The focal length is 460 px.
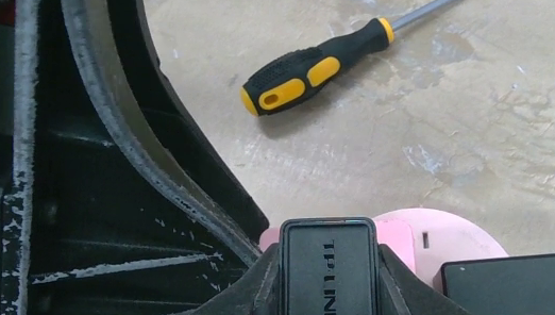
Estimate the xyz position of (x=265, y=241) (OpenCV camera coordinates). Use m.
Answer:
(-0.005, 0.035, 0.196)

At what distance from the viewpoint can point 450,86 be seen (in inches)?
10.84

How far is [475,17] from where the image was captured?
289 millimetres

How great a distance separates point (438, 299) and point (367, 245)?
0.029m

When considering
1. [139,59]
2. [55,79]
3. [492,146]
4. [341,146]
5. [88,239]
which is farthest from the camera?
[341,146]

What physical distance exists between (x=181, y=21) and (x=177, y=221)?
251 mm

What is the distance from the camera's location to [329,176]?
0.275 meters

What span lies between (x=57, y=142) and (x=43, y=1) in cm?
3.4

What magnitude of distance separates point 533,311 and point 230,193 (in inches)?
4.81

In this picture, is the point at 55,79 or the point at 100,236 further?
the point at 100,236

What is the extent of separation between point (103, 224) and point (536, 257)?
0.148 meters

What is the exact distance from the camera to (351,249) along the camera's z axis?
0.385 ft

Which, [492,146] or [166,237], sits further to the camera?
[492,146]

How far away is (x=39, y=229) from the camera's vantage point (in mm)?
119

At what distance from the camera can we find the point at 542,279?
0.157 m

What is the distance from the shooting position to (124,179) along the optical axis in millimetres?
126

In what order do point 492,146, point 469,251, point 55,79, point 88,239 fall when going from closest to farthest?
point 55,79 < point 88,239 < point 469,251 < point 492,146

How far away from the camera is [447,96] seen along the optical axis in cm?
27.3

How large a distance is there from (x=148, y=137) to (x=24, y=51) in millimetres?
34

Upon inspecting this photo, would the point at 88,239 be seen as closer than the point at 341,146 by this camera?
Yes

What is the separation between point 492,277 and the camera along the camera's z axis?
16.2 centimetres

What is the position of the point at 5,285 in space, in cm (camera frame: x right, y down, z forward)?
(-6.5, 3.1, 11.9)

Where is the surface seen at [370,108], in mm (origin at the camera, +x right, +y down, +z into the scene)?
(58, -31, 285)
